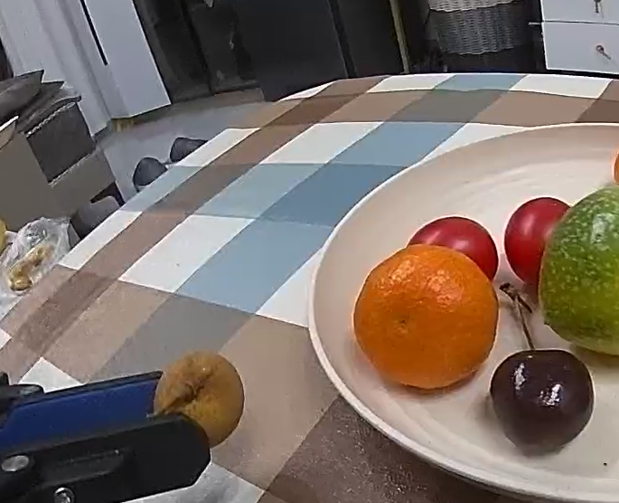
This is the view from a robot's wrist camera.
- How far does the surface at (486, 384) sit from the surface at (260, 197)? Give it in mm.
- 232mm
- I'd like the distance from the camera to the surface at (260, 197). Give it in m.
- 0.368m
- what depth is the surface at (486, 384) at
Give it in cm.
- 17.0cm
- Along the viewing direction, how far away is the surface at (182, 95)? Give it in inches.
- 129.8in
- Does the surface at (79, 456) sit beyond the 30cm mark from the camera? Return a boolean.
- false
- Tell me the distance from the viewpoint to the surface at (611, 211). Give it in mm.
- 142mm
